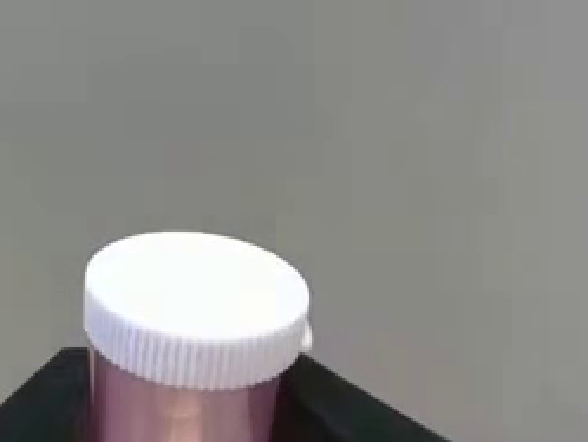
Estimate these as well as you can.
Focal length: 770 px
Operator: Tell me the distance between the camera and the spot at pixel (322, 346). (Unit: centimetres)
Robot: Around 16.4 centimeters
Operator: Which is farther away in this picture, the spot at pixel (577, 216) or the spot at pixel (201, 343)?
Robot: The spot at pixel (577, 216)
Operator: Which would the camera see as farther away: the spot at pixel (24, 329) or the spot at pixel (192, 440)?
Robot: The spot at pixel (24, 329)
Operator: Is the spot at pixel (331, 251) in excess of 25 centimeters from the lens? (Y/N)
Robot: N
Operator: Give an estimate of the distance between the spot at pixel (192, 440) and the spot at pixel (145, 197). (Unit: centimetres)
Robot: Around 8.0 centimeters
